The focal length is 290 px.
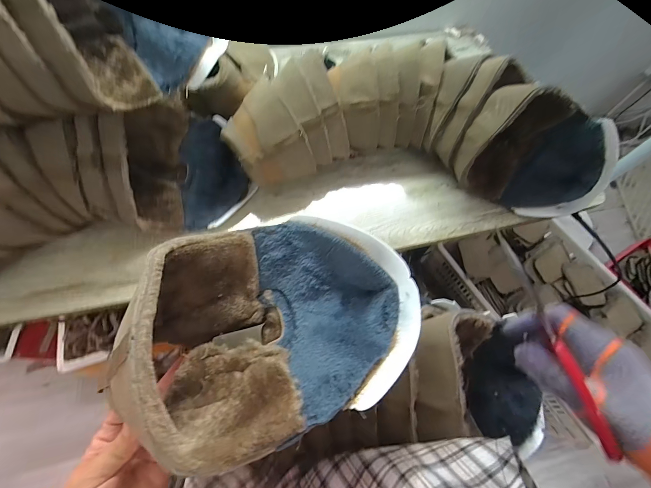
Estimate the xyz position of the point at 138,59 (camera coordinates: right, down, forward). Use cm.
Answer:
(-23.9, -23.6, 36.5)

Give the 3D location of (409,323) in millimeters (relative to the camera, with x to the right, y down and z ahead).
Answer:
(78, 74, 265)

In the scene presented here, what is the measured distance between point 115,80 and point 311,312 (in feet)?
1.227

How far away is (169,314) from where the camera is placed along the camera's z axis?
27.6 cm

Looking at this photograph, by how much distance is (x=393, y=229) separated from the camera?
50.5 cm

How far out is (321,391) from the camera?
216 millimetres

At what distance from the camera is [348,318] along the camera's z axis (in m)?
0.267

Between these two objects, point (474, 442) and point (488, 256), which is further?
point (488, 256)

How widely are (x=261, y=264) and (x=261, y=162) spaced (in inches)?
9.15

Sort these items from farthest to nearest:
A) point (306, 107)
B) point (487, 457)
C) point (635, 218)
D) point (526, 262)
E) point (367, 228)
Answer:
1. point (635, 218)
2. point (526, 262)
3. point (367, 228)
4. point (306, 107)
5. point (487, 457)

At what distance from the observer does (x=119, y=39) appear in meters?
0.363

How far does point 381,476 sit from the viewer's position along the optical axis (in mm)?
239

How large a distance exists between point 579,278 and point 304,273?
98.3cm

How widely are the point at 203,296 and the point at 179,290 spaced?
0.022 m

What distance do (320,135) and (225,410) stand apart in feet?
1.310

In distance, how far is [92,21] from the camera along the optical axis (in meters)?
0.346

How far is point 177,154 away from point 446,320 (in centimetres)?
45.9

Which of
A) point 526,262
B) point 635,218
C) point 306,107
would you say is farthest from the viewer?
point 635,218

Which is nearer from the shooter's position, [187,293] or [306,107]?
[187,293]

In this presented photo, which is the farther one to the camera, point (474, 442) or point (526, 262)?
point (526, 262)

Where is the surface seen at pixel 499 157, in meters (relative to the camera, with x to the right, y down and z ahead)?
(0.319, -0.158, 0.523)

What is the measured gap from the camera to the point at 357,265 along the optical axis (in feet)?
0.880

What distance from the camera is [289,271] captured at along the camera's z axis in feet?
0.882
